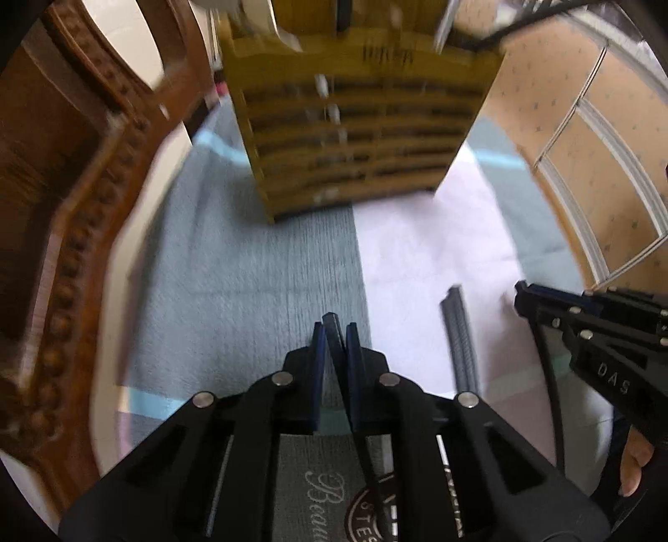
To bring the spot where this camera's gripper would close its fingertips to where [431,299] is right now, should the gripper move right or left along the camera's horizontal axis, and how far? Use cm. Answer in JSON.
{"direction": "right", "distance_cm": 6.9}

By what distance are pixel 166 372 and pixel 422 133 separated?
0.225 metres

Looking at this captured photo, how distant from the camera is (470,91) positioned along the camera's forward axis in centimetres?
10.8

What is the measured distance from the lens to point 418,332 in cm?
16.2

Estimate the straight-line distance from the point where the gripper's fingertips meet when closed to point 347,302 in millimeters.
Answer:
42

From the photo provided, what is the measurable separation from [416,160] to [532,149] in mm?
725

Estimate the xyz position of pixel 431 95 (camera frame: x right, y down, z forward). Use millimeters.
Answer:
(53, -93, 111)

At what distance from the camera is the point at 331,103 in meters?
0.108

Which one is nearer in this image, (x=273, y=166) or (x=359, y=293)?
(x=273, y=166)

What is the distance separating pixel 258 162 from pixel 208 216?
8.4cm

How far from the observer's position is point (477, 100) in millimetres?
114

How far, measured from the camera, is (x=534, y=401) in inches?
5.18

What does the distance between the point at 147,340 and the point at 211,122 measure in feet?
0.787

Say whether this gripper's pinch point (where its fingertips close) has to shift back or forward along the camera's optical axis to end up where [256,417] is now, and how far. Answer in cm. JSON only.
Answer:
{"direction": "back", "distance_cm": 7.3}

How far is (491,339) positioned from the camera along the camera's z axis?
15.7 cm

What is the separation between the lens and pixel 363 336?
0.526 feet

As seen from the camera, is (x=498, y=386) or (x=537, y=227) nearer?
(x=498, y=386)

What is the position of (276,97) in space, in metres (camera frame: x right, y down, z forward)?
(-0.027, -0.076, 0.097)

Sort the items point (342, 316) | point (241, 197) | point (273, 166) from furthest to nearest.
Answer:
point (241, 197) → point (342, 316) → point (273, 166)

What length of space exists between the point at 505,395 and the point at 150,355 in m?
0.249

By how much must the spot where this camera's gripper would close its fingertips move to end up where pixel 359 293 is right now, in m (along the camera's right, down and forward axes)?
(0.017, -0.015, 0.043)

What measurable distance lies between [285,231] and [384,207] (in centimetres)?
8.3

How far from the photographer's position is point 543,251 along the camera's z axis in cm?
19.1

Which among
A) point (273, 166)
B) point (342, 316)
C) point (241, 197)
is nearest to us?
point (273, 166)

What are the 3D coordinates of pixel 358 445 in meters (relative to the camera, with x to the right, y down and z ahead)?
(0.014, 0.104, 0.121)

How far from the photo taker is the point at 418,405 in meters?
0.062
